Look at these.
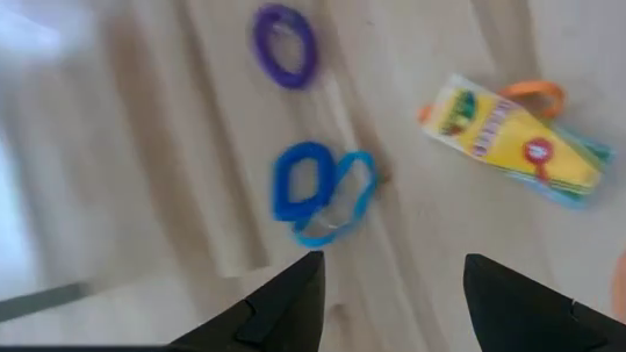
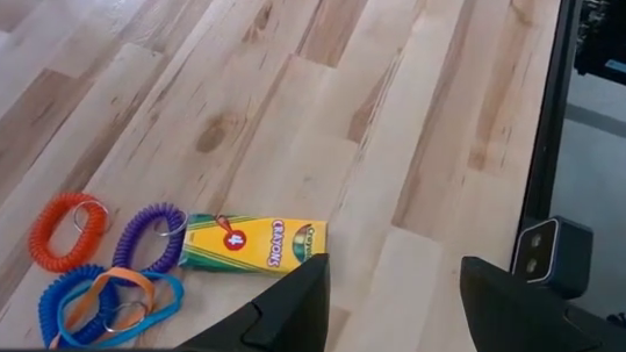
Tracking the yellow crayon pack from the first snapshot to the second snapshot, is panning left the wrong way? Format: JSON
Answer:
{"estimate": "no"}
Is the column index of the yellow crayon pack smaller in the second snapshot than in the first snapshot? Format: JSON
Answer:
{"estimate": "yes"}
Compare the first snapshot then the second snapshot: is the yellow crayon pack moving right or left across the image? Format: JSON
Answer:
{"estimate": "left"}
